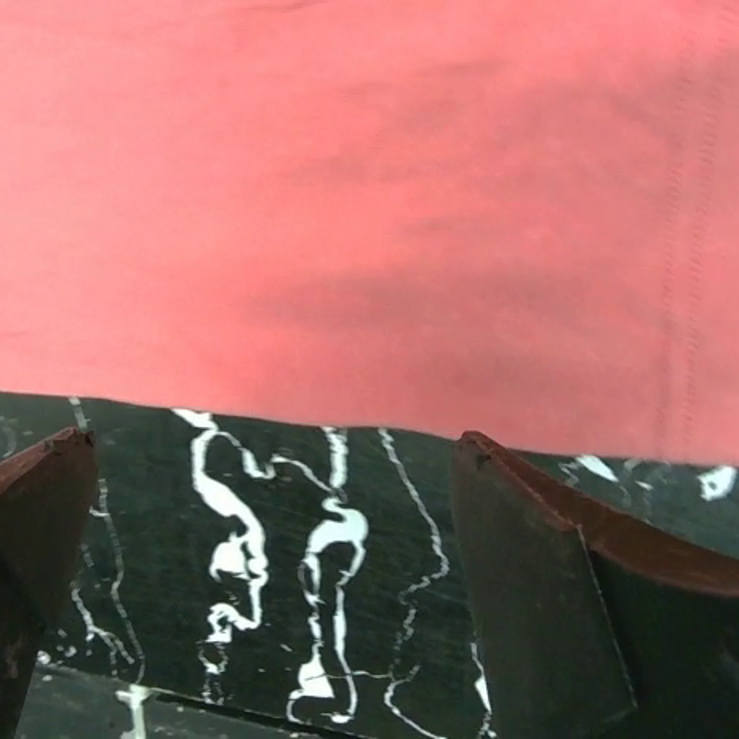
The lateral offset of the cloth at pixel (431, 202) from the gripper fingertips is 4.4cm right.
The axial distance from the jaws to the cloth is 7.5cm.
